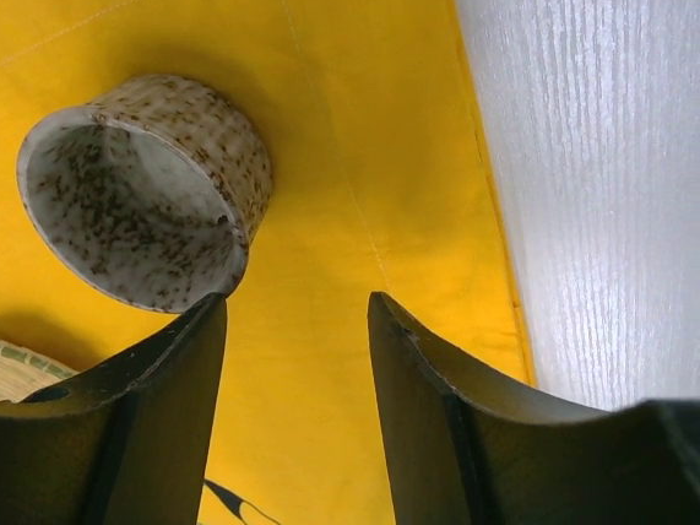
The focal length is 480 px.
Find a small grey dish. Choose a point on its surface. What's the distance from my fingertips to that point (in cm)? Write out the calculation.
Where the fingertips would meet: pixel (295, 300), depth ≈ 14.9 cm
Small grey dish: pixel (145, 182), depth ≈ 17.2 cm
Ahead = object depth − fingertip depth = 17.2 − 14.9 = 2.3 cm
Right of the fingertips ≈ -5.5 cm
Down from the fingertips ≈ -3.9 cm
Straight-line distance = √(ahead² + right² + down²) = √(2.3² + (-5.5)² + (-3.9)²) = 7.1 cm
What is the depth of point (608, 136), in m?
0.131
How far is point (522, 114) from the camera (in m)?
0.132
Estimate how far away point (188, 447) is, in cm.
10.0
